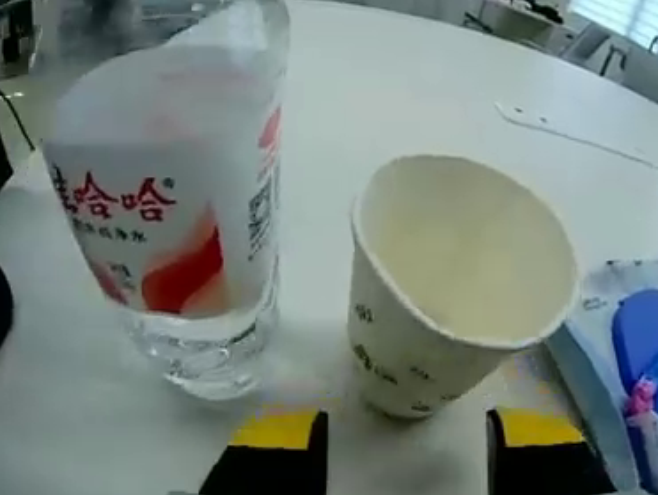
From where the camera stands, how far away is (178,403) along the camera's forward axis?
129mm

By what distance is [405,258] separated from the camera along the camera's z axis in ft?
0.431

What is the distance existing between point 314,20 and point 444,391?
26.36 inches

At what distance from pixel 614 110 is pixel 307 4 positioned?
2.264 feet

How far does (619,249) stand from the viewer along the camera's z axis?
0.222 meters

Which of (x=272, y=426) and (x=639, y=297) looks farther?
(x=639, y=297)

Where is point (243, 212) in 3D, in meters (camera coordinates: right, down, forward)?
(-0.018, -0.007, 0.075)

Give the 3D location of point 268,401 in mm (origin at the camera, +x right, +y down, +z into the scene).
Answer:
(-25, 58, 135)

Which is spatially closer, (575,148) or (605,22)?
(575,148)

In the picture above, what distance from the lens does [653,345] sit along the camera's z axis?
143 millimetres

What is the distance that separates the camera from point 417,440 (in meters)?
0.126

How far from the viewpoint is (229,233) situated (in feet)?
0.246

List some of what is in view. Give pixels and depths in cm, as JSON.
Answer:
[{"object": "white table", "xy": [415, 93], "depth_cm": 37.0}, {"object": "paper cup", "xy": [460, 279], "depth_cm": 13.1}]

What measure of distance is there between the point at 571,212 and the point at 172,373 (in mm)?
286

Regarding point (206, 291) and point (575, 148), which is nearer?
point (206, 291)

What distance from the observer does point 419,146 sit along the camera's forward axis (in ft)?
0.928

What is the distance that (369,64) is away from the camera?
420 millimetres

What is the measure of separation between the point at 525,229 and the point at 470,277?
29mm
